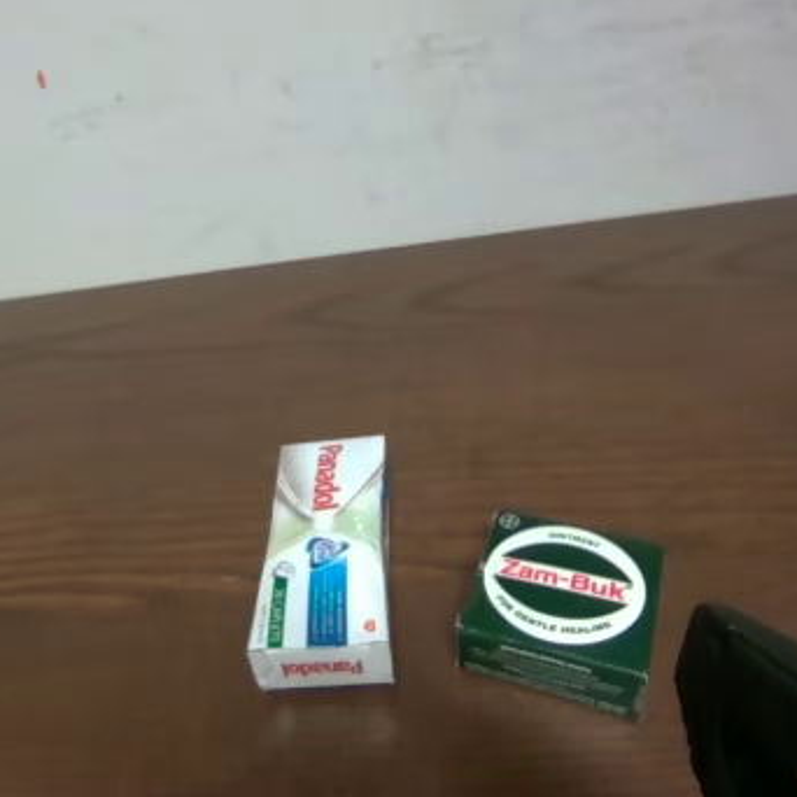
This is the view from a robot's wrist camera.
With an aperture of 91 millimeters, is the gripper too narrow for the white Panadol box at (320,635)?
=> no
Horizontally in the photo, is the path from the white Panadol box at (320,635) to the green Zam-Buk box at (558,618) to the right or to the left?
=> right
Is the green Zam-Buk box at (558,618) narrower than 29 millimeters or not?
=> no
